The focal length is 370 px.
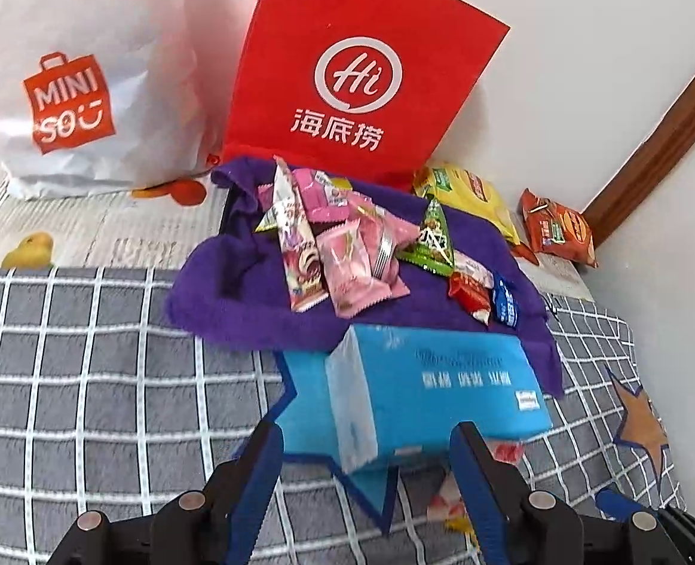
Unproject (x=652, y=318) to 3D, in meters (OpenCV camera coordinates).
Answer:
(0.567, 0.044, 0.511)

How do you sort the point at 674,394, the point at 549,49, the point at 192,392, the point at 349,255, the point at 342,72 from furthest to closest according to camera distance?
1. the point at 674,394
2. the point at 549,49
3. the point at 342,72
4. the point at 349,255
5. the point at 192,392

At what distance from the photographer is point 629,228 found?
22.78 inches

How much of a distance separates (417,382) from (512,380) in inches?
3.35

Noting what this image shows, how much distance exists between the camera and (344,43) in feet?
0.96

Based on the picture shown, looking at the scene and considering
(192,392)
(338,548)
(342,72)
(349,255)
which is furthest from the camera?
(342,72)

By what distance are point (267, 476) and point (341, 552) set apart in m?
0.14

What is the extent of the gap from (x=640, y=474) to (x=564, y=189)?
51.8cm

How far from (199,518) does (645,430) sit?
1.772 feet

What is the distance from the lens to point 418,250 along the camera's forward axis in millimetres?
371

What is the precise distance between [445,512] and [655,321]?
0.59 metres

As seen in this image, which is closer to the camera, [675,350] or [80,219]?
[80,219]

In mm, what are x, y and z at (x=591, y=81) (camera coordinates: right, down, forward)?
(370, -336, 420)

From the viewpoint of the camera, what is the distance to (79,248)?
263 mm

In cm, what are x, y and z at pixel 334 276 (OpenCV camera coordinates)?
(-1.0, -0.5, 28.3)

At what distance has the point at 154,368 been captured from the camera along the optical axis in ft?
0.72

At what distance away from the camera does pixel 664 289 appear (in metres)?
0.49

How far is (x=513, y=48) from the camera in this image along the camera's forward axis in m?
0.39

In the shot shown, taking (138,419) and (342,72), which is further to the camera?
(342,72)

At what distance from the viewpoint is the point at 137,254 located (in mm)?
282

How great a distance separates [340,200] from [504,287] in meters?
0.20

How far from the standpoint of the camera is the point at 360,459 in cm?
19.9

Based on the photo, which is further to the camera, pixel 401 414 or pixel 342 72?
pixel 342 72
